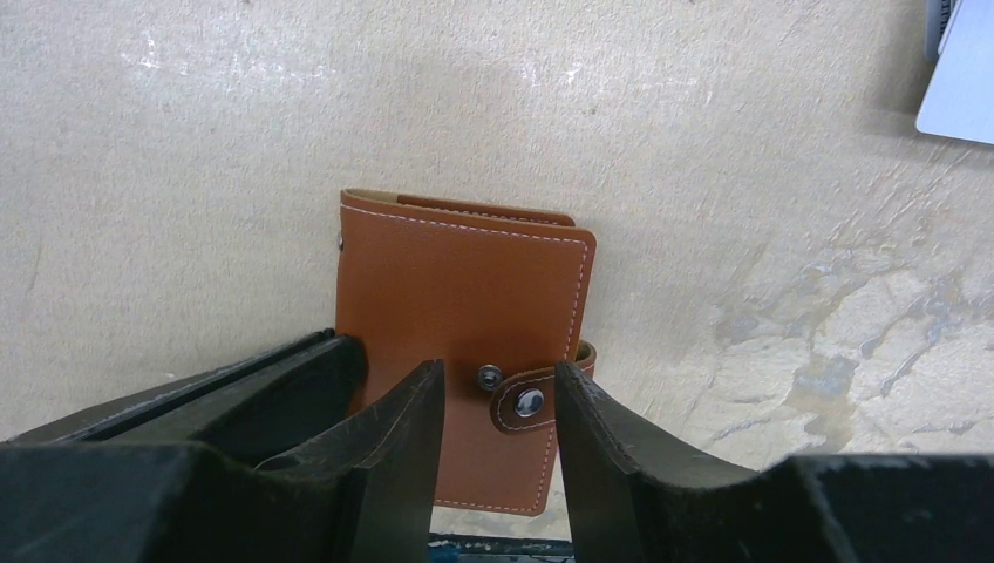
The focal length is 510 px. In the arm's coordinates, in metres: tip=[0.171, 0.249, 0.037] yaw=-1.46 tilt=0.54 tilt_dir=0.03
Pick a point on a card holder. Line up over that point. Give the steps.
Card holder: at (464, 275)
Spot straight below the gripper: (498, 358)
Offset right in the picture ≈ -0.010 m
Offset up in the picture ≈ 0.027 m
Picture right, in the arm's axes = (cos(yaw), sin(yaw)) = (cos(-1.46), sin(-1.46)) = (0.111, -0.994)
Picture up, in the arm's axes = (-sin(yaw), cos(yaw)) = (0.994, 0.111)
Move = offset right × picture right + offset up × picture up = -0.010 × (0.111, -0.994) + 0.027 × (0.994, 0.111) = (0.026, 0.013) m
Goal = tip + move = (0.171, 0.249) + (0.026, 0.013) = (0.197, 0.262) m
Distance to move = √(0.026² + 0.013²) = 0.029 m
Lined up to begin with (within 0.02 m)? 0.029 ≥ 0.02, so no
